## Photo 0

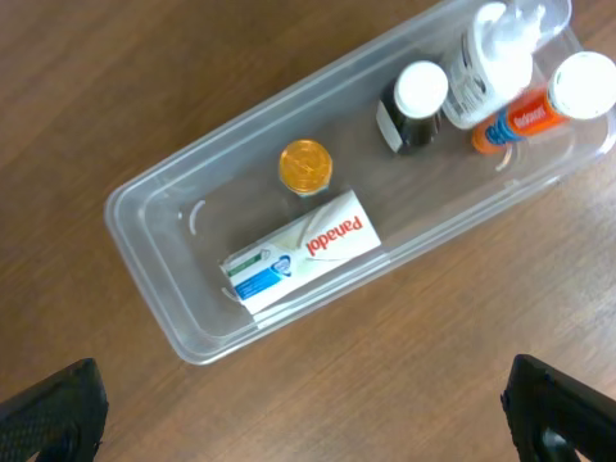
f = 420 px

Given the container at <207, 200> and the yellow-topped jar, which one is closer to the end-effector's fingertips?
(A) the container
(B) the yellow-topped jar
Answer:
(B) the yellow-topped jar
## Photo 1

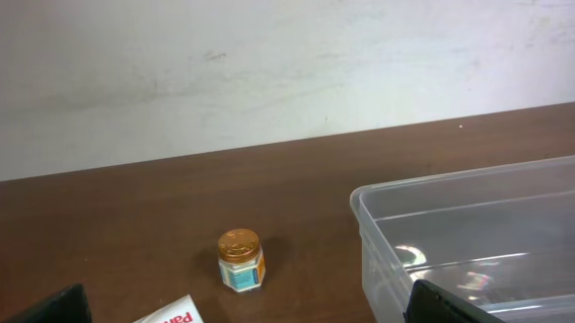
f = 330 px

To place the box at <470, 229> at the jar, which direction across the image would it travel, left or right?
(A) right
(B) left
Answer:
(B) left
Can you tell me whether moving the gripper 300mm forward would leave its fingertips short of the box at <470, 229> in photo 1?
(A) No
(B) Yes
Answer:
(A) No
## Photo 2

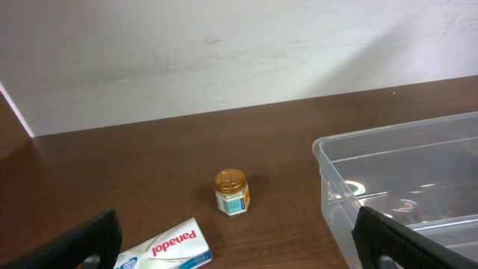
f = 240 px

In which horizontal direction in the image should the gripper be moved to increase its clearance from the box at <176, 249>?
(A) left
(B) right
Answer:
(B) right
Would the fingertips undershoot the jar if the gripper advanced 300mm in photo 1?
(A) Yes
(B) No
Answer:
(B) No
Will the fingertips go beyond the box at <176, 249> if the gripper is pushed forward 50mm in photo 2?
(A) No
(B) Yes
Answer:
(A) No
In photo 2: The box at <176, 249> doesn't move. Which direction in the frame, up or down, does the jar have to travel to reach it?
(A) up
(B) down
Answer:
(B) down
